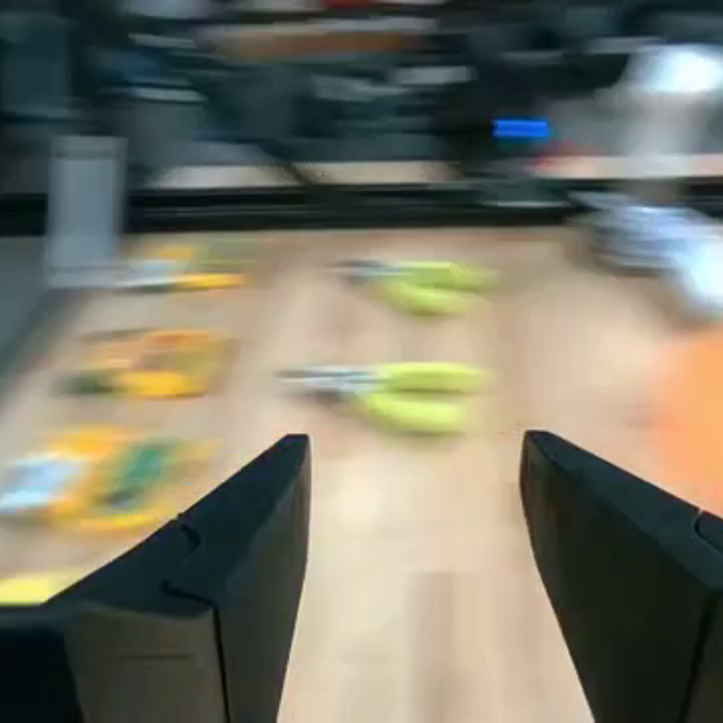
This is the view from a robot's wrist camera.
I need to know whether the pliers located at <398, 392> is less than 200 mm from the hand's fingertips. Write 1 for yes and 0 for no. 0
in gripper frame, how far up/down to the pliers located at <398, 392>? down by 130 mm
